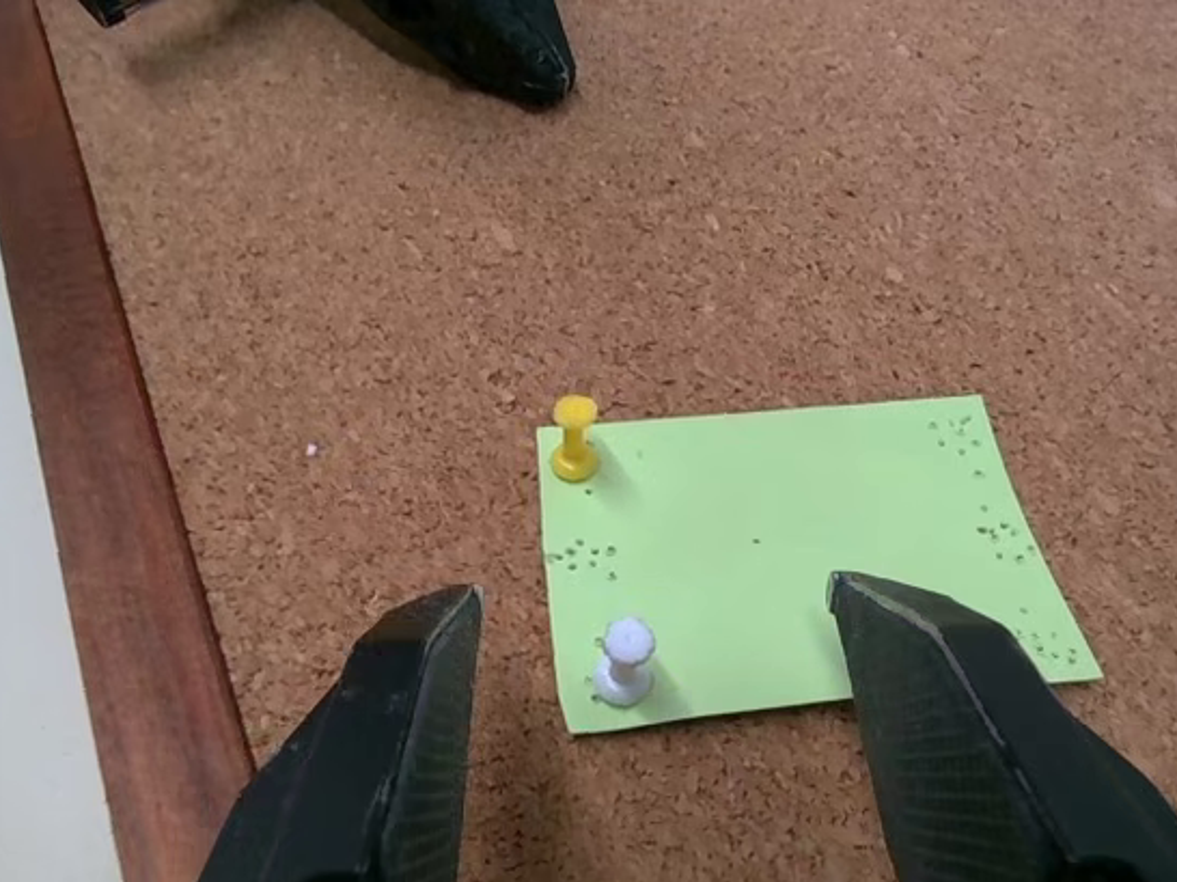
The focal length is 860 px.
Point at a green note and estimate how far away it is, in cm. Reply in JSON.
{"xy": [792, 546], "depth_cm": 13.1}
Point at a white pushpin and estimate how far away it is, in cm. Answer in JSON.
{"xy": [628, 658], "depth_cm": 10.6}
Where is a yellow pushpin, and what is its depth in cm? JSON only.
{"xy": [574, 436], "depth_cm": 13.1}
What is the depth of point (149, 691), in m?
0.116
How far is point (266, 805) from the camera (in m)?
0.066
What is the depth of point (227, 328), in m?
0.150
